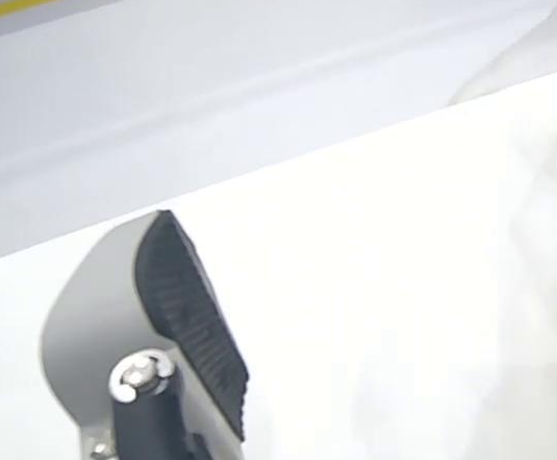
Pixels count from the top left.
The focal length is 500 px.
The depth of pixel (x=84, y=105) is 1.578 metres.
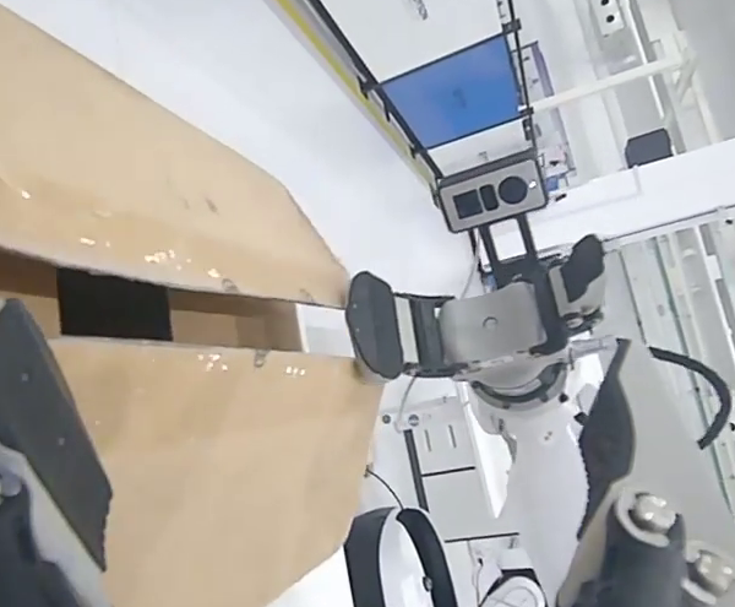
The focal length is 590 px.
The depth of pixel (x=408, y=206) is 5.025 metres.
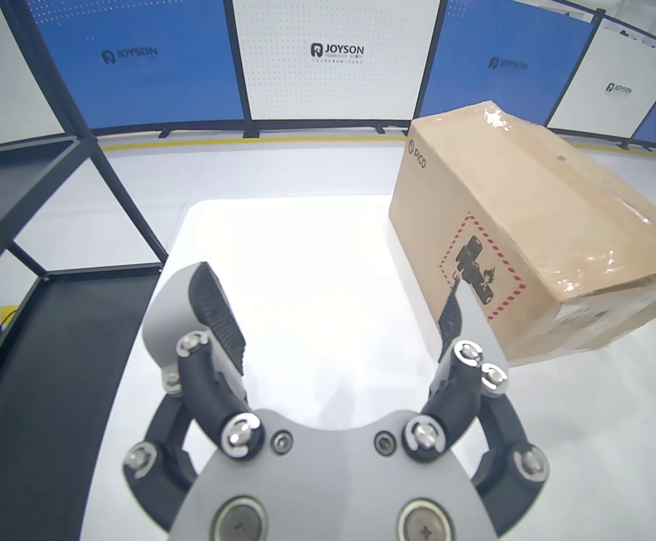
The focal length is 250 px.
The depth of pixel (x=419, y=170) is 0.327 metres.
